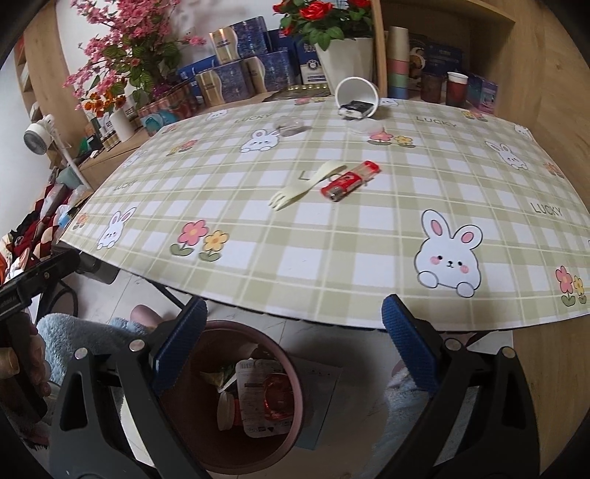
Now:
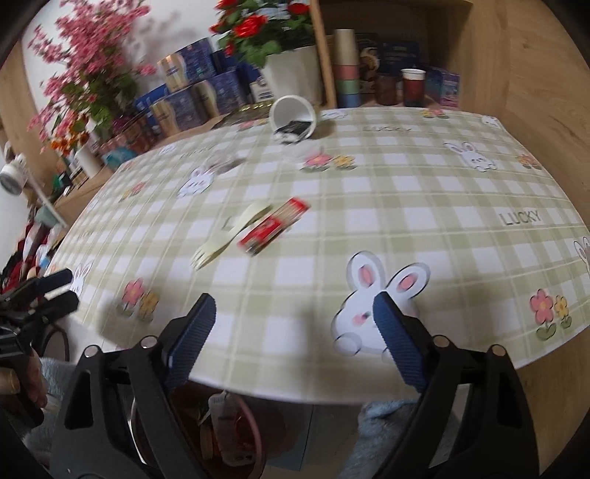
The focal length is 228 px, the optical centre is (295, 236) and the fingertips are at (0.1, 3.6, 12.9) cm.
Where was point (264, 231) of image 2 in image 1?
[345, 182]
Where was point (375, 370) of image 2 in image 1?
[452, 302]
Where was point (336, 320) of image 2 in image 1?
[417, 259]
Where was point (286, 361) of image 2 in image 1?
[377, 291]
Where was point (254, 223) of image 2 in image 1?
[331, 177]
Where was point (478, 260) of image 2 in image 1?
[517, 232]
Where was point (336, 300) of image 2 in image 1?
[414, 243]
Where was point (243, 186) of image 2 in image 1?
[313, 148]
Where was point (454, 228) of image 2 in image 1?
[497, 205]
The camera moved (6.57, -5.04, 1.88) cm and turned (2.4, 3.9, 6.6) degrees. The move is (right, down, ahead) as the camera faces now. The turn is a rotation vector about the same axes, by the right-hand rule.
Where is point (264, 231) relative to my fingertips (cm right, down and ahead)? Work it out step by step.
Same point in image 1: (345, 182)
Lens distortion: small
Corrected for the turn = (345, 182) rotated by (-2.4, -3.9, -6.6) degrees = (323, 188)
Shift in x = 323 - 264 = 59 px
Pixels from centre = 323 - 295 = 28 px
Depth = (focal length * move right - pixels from centre * move ahead) / shift = (228 * 6.57 - 28 * 1.88) / 59 = (1497.96 - 52.64) / 59 = 1445.32 / 59 = 24.5 cm
Right of the camera = (x - centre x) * depth / focal length = (264 - 295) * 24.5 / 228 = -3.3 cm
Down from the camera = (y - centre y) * depth / focal length = (231 - 236) * 24.5 / 228 = -0.5 cm
Offset = (right, down, depth) - fingertips = (-3.3, -0.5, 24.5) - (0.1, 3.6, 12.9) = (-3.4, -4.1, 11.6) cm
Would closing now pinch that exact spot? no
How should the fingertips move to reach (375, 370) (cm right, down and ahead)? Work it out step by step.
Same point in image 1: (452, 302)
Lens distortion: too large to triangulate
Depth by eye ~ 13.7 cm
Right of the camera ~ 5.8 cm
Down from the camera ~ 9.7 cm
Offset = (right, down, depth) - fingertips = (5.8, 9.7, 13.7) - (0.1, 3.6, 12.9) = (5.7, 6.1, 0.8) cm
Would closing now pinch that exact spot? no
